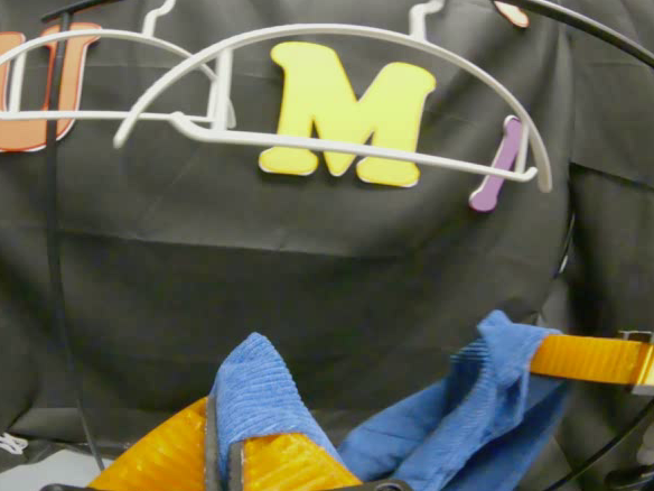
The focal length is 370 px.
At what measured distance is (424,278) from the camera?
2.580 feet

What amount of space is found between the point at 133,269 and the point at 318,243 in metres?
0.36

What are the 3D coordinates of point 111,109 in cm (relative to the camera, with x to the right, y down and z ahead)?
(-35.6, -27.5, 49.4)

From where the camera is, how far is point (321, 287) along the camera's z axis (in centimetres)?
73.6

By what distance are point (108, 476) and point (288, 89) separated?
0.64 metres

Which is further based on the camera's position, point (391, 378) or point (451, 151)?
point (391, 378)

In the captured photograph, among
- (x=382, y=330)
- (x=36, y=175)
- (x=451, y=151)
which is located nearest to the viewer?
(x=36, y=175)

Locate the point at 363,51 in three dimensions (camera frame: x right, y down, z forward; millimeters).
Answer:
(99, -423, 608)

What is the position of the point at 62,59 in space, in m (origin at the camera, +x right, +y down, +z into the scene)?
(-0.303, -0.269, 0.293)

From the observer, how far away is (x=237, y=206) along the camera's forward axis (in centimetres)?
62.5

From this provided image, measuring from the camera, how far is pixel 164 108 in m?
0.52

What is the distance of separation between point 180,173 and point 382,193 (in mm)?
388

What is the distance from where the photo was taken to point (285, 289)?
28.03 inches

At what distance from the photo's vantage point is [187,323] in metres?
0.67

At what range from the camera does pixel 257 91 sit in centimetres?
57.2

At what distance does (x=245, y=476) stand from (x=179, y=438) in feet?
0.10

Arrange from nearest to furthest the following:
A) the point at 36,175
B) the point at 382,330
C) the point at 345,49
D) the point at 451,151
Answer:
the point at 36,175 → the point at 345,49 → the point at 451,151 → the point at 382,330

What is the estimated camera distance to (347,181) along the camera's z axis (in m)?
0.68

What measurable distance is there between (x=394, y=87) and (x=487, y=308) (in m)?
0.61

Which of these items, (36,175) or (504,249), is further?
(504,249)

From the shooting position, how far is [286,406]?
0.393 ft

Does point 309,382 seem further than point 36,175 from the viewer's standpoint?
Yes

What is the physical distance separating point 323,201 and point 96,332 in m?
0.56
